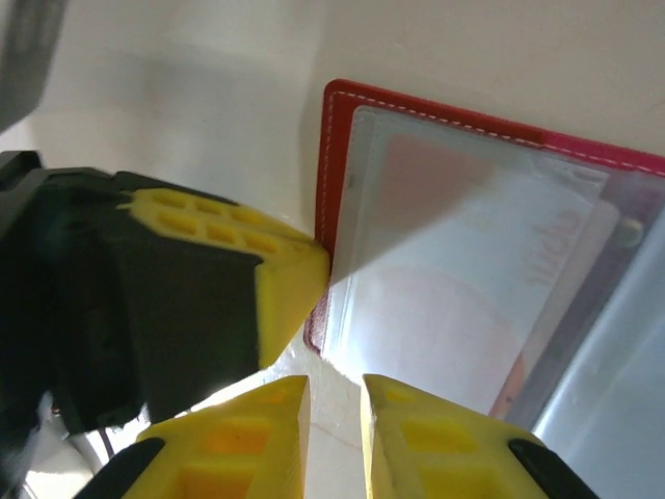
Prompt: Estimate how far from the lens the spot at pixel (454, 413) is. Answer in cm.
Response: Depth: 7.2 cm.

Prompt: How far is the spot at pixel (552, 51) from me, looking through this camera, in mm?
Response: The camera is 82 mm from the spot at pixel (552, 51).

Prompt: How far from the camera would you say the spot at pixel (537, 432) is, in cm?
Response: The camera is 10.8 cm from the spot at pixel (537, 432).

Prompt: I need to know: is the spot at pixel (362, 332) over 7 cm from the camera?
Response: yes

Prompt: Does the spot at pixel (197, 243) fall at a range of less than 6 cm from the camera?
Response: no

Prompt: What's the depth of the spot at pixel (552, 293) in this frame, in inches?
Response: That's 3.6 in.

